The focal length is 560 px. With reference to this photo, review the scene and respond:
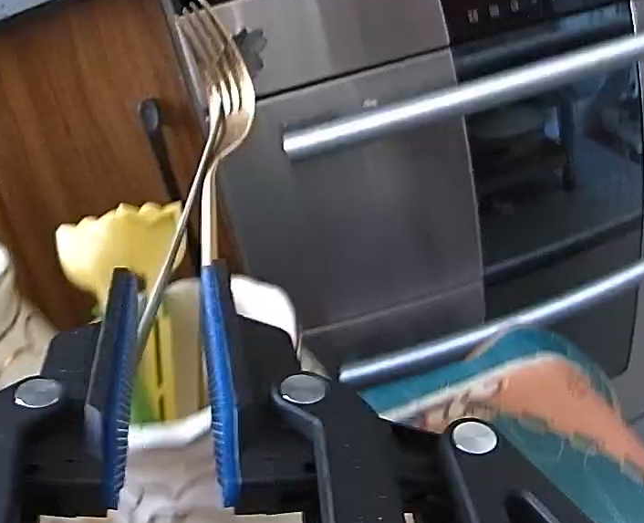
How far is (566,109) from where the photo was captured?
1.466 ft

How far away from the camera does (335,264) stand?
476 millimetres

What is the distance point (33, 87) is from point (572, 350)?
1.385 feet

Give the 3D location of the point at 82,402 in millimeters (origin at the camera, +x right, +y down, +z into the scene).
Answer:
(-35, 23, 80)

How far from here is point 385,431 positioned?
0.261 ft

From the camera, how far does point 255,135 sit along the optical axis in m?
0.415

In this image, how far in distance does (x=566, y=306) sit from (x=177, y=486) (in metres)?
0.432

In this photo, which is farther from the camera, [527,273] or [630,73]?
[527,273]

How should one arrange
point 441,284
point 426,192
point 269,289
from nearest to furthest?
point 269,289
point 426,192
point 441,284

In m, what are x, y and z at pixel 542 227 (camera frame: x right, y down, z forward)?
(0.208, -0.022, 0.500)

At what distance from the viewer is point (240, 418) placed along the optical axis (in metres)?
0.081

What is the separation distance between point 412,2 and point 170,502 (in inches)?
14.63

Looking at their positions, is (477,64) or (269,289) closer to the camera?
(269,289)

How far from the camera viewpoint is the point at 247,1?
1.213ft

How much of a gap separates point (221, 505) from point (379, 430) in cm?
8.6

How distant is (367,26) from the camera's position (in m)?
0.391

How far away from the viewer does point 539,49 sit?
1.376 ft

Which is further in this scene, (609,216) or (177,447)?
(609,216)

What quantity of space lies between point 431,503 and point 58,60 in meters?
0.402

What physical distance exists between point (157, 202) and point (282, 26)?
169 millimetres

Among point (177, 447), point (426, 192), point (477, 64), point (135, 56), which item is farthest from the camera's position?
point (426, 192)

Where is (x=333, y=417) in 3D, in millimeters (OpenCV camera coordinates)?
(3, 23, 81)

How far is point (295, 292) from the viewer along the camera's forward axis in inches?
19.04
